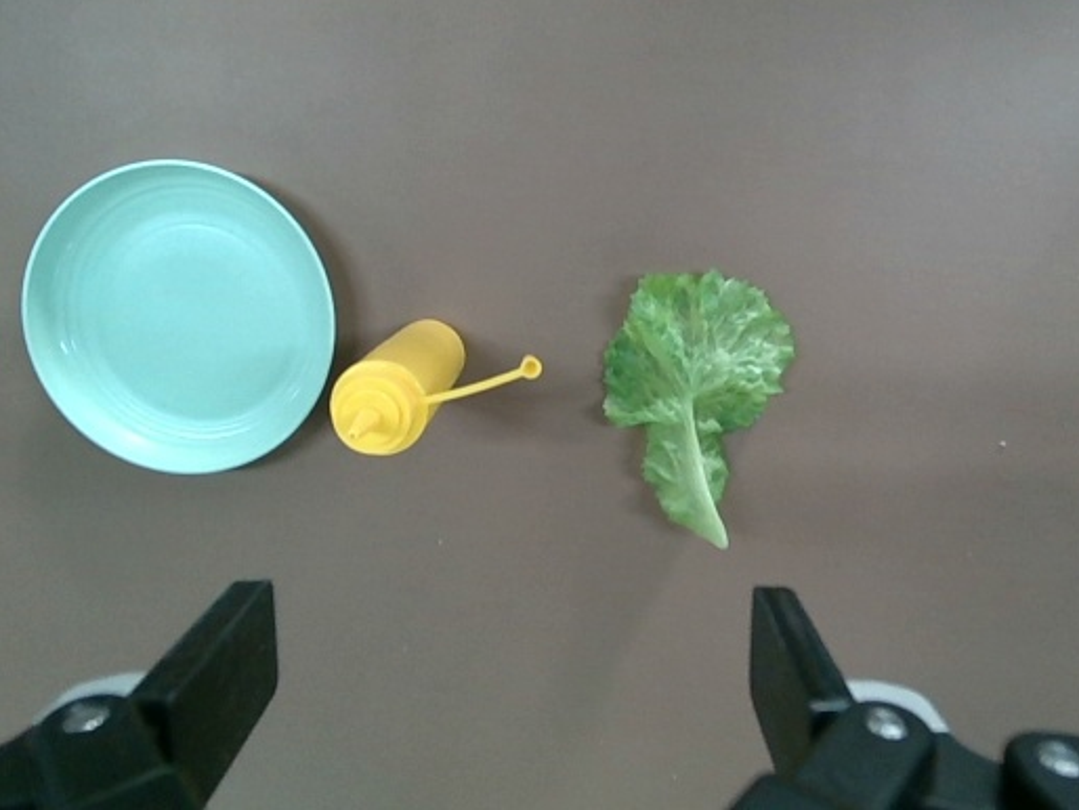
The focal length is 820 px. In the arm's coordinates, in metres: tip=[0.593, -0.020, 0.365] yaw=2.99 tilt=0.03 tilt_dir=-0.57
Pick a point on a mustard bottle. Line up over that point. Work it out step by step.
Mustard bottle: pixel (399, 387)
Where the gripper would land: (565, 341)
Offset right in the image ≈ -0.076 m
Offset up in the image ≈ 0.000 m
Image right, in the arm's axes = (cos(yaw), sin(yaw)) = (cos(2.99), sin(2.99)) = (-0.989, 0.151)
Image up, in the arm's axes = (-sin(yaw), cos(yaw)) = (-0.151, -0.989)
Move = offset right * image right + offset up * image up = -0.076 * (-0.989, 0.151) + 0.000 * (-0.151, -0.989) = (0.075, -0.011) m
Target = tip + move = (0.593, -0.020) + (0.075, -0.011) = (0.668, -0.031) m
Distance to move = sqrt(0.075^2 + (-0.011)^2) = 0.076 m
Already lined up (within 0.02 m)? 0.076 >= 0.02, so no
